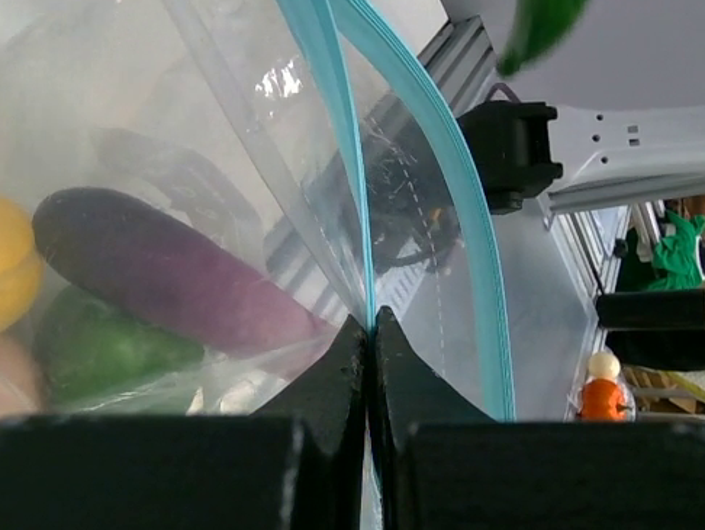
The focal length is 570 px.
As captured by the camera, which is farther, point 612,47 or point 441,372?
point 612,47

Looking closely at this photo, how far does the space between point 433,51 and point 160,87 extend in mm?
384

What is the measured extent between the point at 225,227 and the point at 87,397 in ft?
0.443

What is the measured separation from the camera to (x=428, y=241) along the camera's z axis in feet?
1.784

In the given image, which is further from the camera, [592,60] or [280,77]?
[592,60]

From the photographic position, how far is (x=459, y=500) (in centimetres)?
3.2

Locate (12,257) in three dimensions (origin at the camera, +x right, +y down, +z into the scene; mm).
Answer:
(-170, -4, 288)

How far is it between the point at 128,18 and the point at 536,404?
2.056ft

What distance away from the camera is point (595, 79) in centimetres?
71.0

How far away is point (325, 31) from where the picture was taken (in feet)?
0.458

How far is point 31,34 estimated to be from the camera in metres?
0.307

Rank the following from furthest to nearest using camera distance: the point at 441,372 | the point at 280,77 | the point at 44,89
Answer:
the point at 441,372, the point at 280,77, the point at 44,89

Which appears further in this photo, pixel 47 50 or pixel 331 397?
pixel 47 50

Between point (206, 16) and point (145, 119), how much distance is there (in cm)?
9.1

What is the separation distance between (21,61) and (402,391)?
0.309m

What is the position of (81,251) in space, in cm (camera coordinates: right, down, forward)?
(-14.1, -0.7, 30.1)

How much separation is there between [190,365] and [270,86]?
8.00 inches

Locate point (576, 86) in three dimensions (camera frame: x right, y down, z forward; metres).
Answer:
(0.296, -0.235, 0.726)

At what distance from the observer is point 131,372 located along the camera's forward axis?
0.307m

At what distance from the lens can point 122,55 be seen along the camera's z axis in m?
0.350

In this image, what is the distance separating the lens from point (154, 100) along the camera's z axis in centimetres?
36.1

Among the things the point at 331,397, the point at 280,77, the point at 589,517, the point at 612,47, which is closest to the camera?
the point at 589,517

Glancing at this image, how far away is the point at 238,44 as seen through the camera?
396mm
